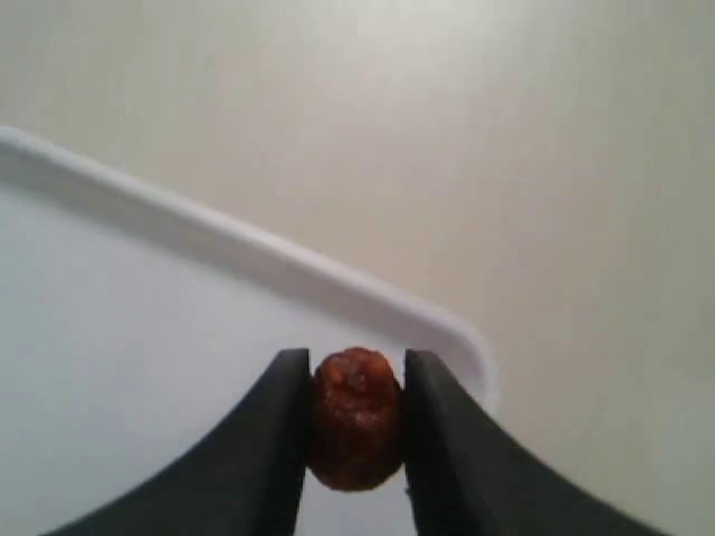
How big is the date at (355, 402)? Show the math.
Actual size ≈ 2.7 cm
Opposite edges: (353, 492), (357, 347)
Size in the image = sqrt((357 - 353)^2 + (492 - 347)^2) = 145 px
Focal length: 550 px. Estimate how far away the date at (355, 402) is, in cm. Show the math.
Distance = focal length * actual size / size in the image = 550 * 2.7 / 145 = 10.2 cm
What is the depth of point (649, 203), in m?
0.361
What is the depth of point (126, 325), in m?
0.226
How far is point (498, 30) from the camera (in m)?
0.353
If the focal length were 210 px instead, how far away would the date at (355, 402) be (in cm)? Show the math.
Distance = focal length * actual size / size in the image = 210 * 2.7 / 145 = 3.9 cm
